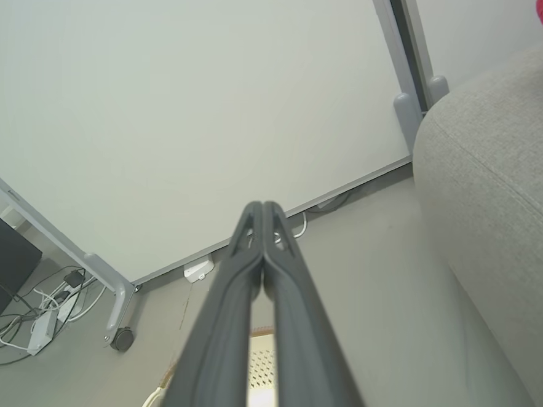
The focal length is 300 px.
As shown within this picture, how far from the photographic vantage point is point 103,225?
2.750 feet

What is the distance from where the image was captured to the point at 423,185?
1.388 feet

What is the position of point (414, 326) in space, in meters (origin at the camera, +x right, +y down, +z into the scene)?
(0.253, 0.218, 0.538)

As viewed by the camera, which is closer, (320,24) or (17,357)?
(320,24)

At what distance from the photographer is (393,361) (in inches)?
20.20

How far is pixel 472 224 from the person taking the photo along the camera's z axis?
0.976ft

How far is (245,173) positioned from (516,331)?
23.82 inches

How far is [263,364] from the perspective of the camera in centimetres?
53.0

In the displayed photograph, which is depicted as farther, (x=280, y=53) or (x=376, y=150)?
(x=376, y=150)

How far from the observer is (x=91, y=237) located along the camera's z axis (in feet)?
2.82

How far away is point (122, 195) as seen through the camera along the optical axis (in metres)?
0.78

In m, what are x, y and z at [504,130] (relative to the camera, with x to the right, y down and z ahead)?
(0.224, -0.070, 0.284)

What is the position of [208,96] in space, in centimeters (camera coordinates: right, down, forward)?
(-13.9, -23.6, 64.9)

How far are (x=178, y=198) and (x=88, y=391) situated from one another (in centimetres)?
59.7

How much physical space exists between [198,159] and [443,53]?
593mm

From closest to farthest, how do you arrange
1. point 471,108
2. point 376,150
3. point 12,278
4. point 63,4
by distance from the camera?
1. point 471,108
2. point 63,4
3. point 376,150
4. point 12,278

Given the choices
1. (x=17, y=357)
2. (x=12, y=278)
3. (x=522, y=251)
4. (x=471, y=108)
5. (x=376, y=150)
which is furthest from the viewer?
(x=12, y=278)

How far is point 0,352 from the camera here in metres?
1.24

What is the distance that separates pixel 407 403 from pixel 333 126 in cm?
54.9

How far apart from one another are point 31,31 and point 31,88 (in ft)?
0.39

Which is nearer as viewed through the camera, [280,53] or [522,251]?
[522,251]

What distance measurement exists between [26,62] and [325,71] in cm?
62.8

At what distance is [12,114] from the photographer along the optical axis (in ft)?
2.13
